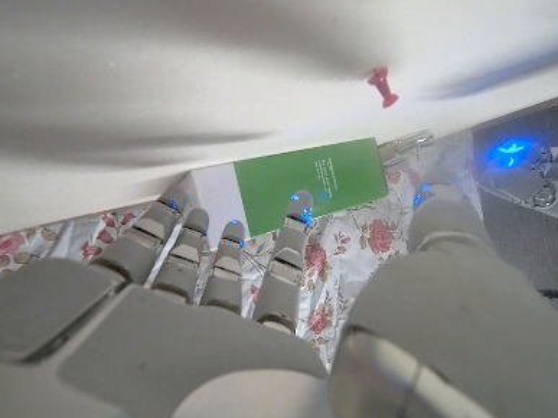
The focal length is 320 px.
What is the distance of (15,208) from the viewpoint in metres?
0.20

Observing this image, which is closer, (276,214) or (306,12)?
(306,12)

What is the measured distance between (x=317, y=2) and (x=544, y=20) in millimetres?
112

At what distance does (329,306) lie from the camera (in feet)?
2.27

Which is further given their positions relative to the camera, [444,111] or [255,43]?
[444,111]

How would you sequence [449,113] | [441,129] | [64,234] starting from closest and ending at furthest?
1. [449,113]
2. [441,129]
3. [64,234]

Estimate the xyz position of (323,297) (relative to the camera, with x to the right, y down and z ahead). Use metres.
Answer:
(0.096, 0.179, 0.689)

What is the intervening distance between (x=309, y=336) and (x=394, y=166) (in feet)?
1.59

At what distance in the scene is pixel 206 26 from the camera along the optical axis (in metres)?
0.08

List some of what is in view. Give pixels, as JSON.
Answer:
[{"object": "red push pin", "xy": [382, 87]}, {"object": "green box", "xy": [309, 185]}]

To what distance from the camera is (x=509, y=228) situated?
2.00 m

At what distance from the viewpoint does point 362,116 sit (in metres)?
0.22

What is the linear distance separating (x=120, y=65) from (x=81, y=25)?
1.8cm

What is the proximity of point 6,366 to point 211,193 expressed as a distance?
0.20 metres

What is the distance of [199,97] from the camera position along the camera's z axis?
118 millimetres

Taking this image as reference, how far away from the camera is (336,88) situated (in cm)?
15.0

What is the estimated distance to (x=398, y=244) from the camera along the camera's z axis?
0.83 meters

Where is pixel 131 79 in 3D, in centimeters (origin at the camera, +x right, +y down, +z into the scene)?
(-4.2, -3.4, 9.3)
